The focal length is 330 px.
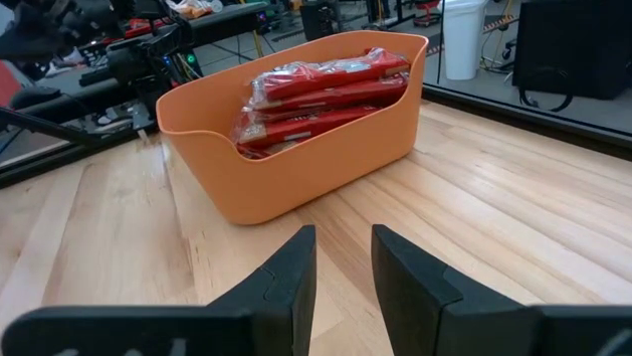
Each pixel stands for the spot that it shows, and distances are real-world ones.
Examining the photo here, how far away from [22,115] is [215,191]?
21.29 inches

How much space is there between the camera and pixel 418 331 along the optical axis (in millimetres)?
69

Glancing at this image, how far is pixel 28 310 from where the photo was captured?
0.295 meters

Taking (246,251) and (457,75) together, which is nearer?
(246,251)

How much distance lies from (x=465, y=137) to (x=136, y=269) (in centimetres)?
39.2

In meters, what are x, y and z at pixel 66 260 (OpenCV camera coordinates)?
(-0.271, 0.090, 0.350)

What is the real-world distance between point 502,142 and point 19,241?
60.3 centimetres

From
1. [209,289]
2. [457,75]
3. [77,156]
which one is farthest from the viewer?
[457,75]

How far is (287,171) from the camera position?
0.305m

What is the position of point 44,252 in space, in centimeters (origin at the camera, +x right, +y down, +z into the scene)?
(-31.4, 8.7, 37.3)

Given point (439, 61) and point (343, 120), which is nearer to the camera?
point (343, 120)

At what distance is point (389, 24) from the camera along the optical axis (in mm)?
3707

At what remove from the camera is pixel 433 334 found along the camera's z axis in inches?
2.45

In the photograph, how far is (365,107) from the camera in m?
0.345

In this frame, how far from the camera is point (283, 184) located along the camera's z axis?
31.1cm

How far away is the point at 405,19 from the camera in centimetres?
370.6

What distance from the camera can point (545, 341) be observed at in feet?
0.118

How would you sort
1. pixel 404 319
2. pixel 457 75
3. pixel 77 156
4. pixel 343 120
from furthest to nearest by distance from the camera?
pixel 457 75 → pixel 77 156 → pixel 343 120 → pixel 404 319

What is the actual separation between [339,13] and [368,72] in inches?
179.48

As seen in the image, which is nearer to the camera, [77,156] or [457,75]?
[77,156]

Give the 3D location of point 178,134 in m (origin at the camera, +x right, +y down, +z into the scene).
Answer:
(-0.108, -0.034, 0.255)

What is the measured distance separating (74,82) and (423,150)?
40.08 inches

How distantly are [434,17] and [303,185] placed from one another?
4.010 m
